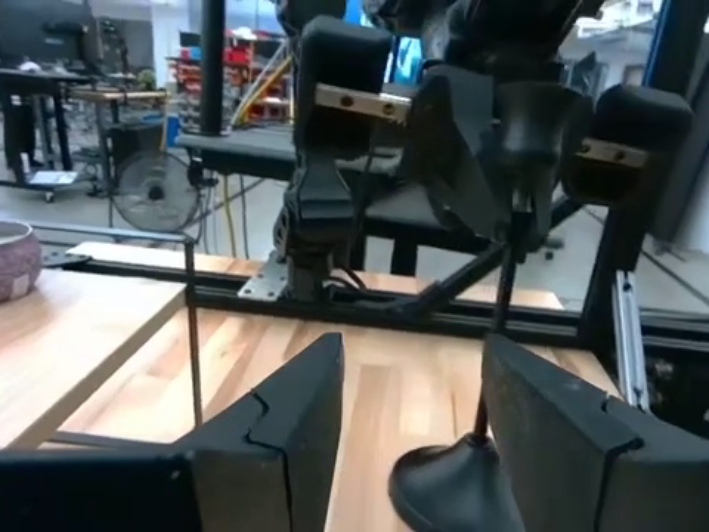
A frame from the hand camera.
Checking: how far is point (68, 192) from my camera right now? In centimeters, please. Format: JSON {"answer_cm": 398.2}
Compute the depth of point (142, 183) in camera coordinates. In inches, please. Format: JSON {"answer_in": 133.3}
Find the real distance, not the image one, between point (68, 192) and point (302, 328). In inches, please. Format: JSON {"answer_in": 163.4}
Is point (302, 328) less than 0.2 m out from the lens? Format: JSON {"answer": false}
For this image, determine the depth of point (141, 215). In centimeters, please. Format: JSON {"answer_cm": 337.1}
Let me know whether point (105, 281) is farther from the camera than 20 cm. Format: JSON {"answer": true}
